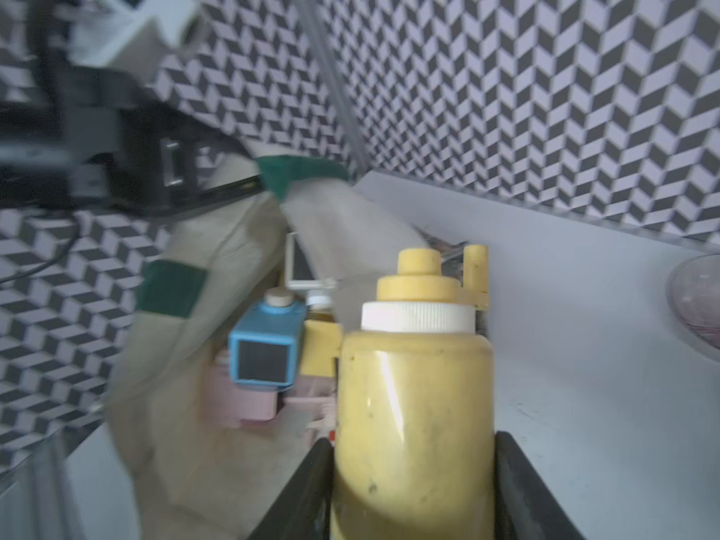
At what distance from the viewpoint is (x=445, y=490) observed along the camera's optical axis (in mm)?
66

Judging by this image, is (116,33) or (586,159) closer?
(116,33)

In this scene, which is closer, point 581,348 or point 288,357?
point 288,357

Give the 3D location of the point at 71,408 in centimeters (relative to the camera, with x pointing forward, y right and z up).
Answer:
(54.0, -48.7, -21.9)

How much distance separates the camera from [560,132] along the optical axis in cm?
42.4

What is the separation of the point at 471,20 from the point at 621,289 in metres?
0.387

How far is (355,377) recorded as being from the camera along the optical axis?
77 mm

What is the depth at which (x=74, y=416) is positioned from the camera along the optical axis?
0.545 m

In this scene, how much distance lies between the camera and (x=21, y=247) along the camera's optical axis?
17.49 inches

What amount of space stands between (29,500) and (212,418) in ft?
1.117

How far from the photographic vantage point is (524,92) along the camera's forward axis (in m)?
0.422

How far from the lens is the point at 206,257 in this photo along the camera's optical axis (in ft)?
0.814

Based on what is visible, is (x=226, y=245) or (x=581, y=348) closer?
(x=226, y=245)

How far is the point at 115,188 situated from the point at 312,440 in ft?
0.920

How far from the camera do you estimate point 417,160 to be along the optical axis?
0.631 metres

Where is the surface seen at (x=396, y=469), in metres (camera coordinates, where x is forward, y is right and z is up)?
(0.067, 0.008, -0.042)

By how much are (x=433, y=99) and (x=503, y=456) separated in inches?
21.88

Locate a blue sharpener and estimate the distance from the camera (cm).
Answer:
[263, 349], 27.1 cm
